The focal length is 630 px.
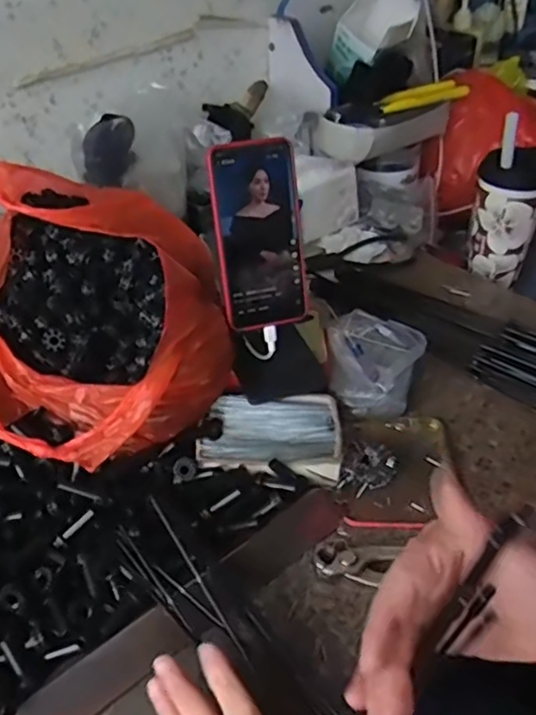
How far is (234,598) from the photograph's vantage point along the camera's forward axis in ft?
1.462

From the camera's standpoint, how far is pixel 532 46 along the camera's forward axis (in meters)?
1.207

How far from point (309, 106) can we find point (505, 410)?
524mm

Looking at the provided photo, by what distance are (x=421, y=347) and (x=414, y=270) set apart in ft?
0.727

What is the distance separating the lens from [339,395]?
24.22 inches

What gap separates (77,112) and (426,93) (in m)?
0.483

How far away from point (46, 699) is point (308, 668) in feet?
0.577

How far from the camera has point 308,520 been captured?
0.523 meters

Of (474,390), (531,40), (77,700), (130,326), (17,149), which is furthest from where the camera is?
(531,40)

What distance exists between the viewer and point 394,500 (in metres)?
0.544

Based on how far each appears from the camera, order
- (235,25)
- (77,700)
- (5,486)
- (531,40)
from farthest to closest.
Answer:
1. (531,40)
2. (235,25)
3. (5,486)
4. (77,700)

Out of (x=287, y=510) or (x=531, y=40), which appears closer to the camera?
(x=287, y=510)

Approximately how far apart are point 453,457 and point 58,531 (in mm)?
352

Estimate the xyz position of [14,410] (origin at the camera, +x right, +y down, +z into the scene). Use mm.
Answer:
(-209, 43, 507)

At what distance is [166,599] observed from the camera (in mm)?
444

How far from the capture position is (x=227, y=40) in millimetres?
854

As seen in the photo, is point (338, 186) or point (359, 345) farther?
point (338, 186)

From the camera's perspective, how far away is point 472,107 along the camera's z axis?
2.988 feet

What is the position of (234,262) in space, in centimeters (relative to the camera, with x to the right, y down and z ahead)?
(-3.0, -8.5, 55.7)

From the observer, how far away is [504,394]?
2.100 ft

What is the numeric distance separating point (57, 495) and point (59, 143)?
1.580ft

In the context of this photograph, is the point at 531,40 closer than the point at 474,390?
No

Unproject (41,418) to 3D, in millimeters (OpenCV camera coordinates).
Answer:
(-193, 52, 526)
